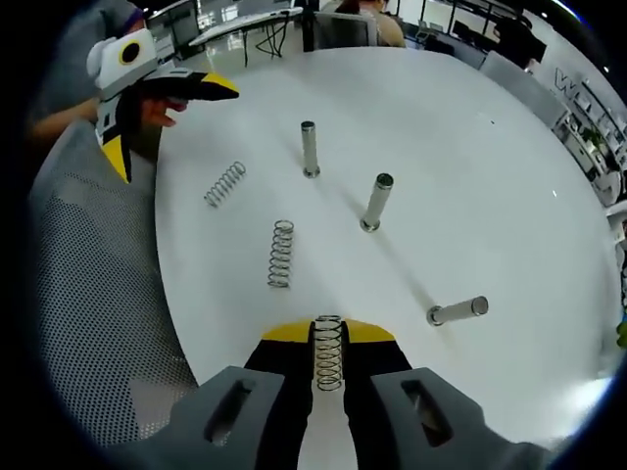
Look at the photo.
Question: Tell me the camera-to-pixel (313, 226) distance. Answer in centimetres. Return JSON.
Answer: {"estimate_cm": 17.4}

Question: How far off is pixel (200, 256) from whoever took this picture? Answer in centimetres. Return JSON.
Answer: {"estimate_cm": 16.5}

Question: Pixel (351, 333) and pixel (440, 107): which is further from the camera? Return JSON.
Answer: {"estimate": "pixel (440, 107)"}

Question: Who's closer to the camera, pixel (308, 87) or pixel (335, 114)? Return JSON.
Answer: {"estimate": "pixel (335, 114)"}

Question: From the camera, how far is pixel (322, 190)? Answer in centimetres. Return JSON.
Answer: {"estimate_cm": 19.2}

